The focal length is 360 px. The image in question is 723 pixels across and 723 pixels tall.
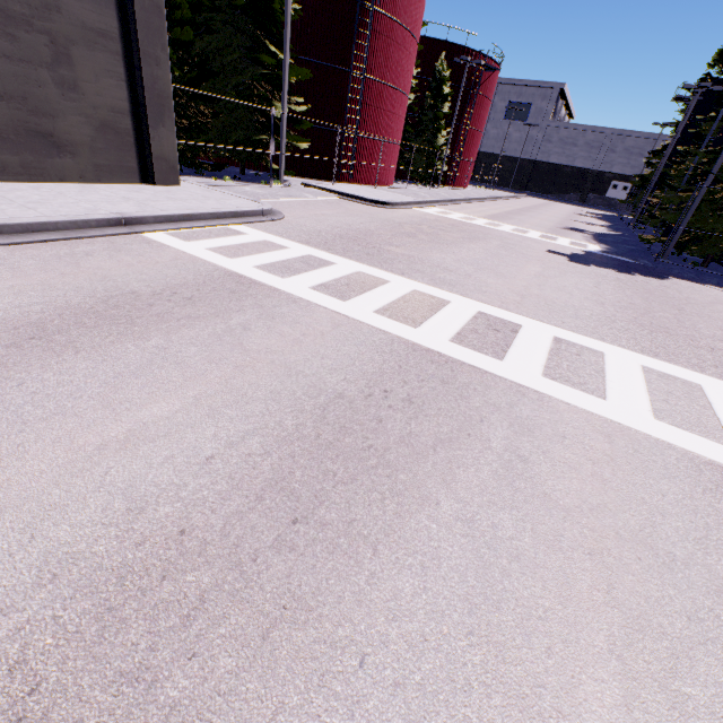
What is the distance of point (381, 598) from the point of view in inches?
88.7

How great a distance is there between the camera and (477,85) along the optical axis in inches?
1489

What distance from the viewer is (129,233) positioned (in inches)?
307

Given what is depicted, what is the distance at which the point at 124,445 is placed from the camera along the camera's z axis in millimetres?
2953

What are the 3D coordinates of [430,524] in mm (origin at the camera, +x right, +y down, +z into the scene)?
(531, 1248, 2764)

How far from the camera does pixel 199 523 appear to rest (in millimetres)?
2484

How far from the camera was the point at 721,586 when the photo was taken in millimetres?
2695

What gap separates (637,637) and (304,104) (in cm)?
2620

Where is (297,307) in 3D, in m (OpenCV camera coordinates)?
(-1.04, -0.87, 5.87)

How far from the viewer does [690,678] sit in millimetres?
2139

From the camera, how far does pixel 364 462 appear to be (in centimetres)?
321

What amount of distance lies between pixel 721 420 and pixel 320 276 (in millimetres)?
6733

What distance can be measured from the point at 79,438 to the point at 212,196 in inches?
439

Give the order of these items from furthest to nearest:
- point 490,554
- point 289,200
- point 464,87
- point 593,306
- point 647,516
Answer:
point 464,87
point 289,200
point 593,306
point 647,516
point 490,554

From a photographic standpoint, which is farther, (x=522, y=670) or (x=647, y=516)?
(x=647, y=516)

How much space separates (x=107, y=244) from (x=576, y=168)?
77639 mm

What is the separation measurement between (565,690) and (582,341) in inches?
229

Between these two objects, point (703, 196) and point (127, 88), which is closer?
point (127, 88)

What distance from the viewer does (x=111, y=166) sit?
35.4 feet

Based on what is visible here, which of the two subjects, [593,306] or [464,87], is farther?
[464,87]

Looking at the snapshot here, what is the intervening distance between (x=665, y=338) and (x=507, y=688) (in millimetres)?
8103

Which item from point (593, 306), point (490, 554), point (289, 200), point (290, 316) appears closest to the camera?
point (490, 554)

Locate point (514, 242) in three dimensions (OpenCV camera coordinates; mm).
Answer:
(6428, -5005, 15180)
